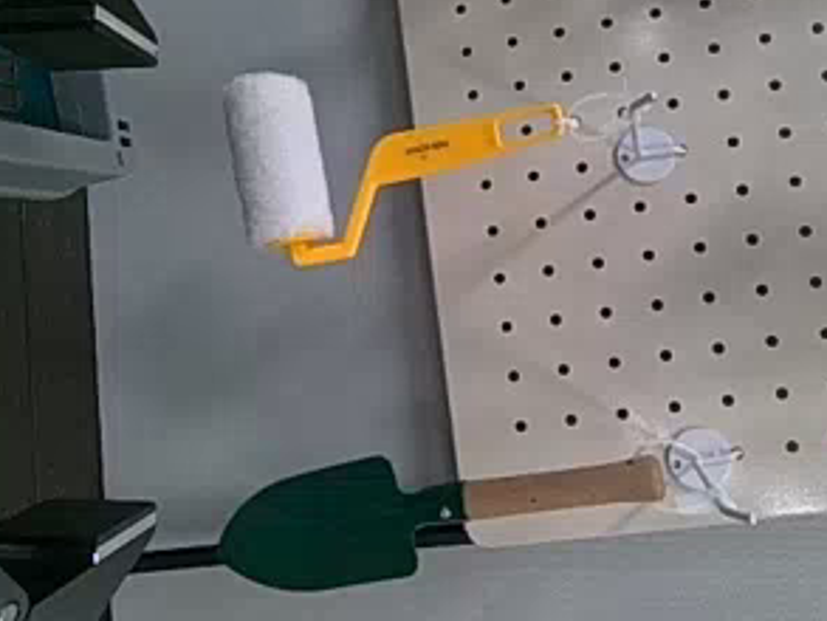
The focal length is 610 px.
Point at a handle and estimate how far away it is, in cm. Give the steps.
Location: (630, 481)
Opposite edges: (464, 498), (660, 478)
Span in pixels = √((660 − 464)² + (498 − 478)²) = 197 px
Physical span ≈ 8.8 cm
Depth = focal length × physical span ÷ span in pixels = 610 × 8.8 ÷ 197 = 27.2 cm
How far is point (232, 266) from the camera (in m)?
0.42
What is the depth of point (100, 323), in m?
0.44
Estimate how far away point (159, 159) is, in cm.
44.2
